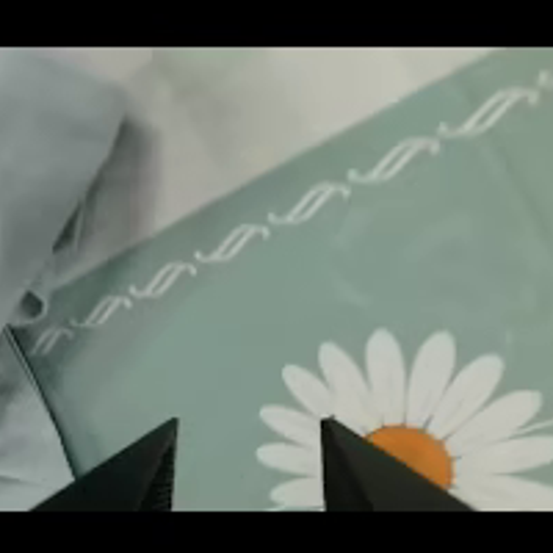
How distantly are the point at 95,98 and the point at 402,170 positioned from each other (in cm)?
13.3

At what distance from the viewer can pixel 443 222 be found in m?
0.256

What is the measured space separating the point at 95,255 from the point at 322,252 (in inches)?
4.28

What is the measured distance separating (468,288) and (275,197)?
8.7cm

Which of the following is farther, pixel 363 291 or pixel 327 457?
pixel 363 291

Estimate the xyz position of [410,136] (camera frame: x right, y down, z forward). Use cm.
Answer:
(5.2, -5.4, 25.1)

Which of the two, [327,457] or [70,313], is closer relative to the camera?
[327,457]

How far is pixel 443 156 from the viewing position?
0.821 feet

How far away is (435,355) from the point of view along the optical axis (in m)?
0.268

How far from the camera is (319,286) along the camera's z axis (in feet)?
0.897

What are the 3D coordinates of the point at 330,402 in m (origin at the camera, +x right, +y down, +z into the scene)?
(0.024, 0.056, 0.282)

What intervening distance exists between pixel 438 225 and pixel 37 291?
19.1 centimetres

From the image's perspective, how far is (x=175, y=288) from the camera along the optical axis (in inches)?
11.43

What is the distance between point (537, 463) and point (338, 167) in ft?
0.487

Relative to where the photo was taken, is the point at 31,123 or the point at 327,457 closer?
the point at 327,457

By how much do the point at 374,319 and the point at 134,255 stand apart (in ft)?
0.372

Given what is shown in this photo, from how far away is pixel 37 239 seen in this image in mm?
293

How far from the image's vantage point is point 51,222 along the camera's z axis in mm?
291

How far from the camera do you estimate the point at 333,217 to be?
26.6 centimetres

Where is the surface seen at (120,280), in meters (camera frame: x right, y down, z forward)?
(-0.074, 0.002, 0.297)

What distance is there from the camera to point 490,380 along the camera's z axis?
0.265 metres
